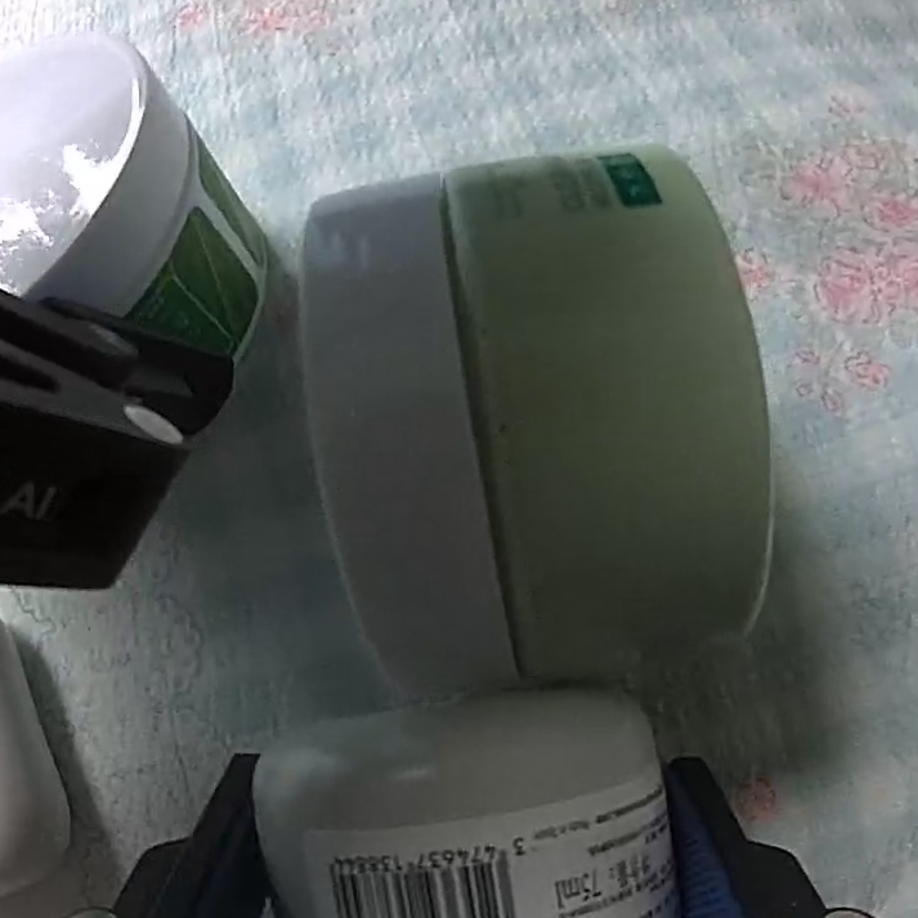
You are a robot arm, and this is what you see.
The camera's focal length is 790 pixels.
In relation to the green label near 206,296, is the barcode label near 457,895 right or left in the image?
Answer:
right
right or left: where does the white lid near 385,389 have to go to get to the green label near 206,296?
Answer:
left
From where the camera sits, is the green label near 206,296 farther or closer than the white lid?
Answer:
farther
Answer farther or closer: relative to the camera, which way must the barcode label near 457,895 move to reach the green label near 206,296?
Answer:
farther
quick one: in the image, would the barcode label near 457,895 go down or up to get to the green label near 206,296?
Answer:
up
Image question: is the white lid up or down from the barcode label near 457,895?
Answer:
up
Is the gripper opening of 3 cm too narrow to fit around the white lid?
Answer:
no
